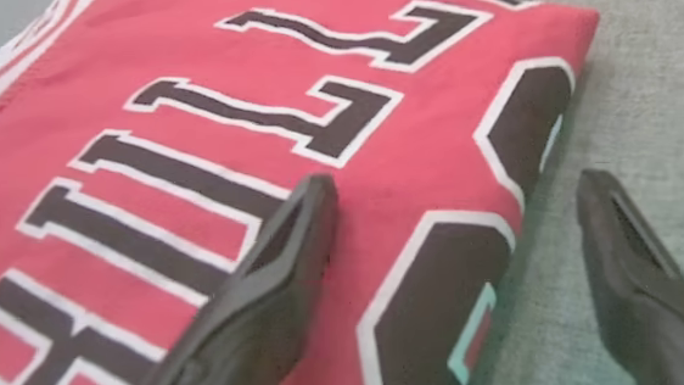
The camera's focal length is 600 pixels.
the camera and the spot at pixel [576, 67] more than 9 cm apart?
yep
Need depth of the spot at pixel [424, 57] from the camera.
13.2 cm
Okay, the spot at pixel [73, 193] versus the spot at pixel [605, 230]: which one's closer to the camera?
the spot at pixel [605, 230]
